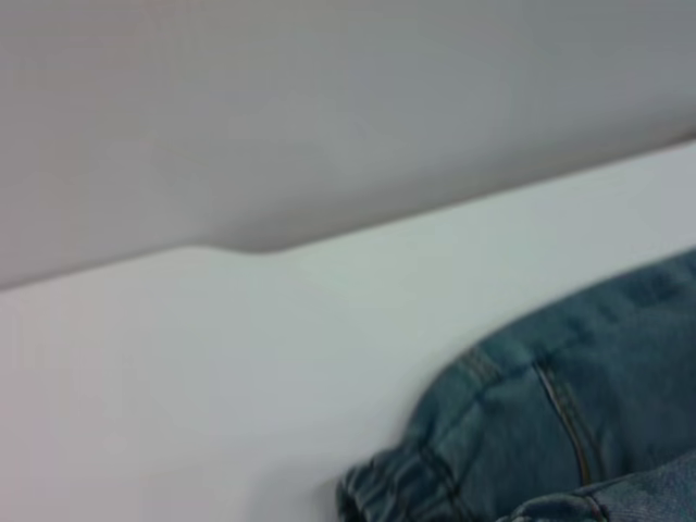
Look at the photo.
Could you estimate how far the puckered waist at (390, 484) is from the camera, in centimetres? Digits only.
28.7

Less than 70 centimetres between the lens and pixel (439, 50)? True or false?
True

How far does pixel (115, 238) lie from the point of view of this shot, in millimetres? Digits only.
408

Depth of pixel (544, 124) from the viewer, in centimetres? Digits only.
45.4

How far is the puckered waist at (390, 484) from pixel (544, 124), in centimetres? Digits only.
27.9

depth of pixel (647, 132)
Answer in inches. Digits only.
19.4

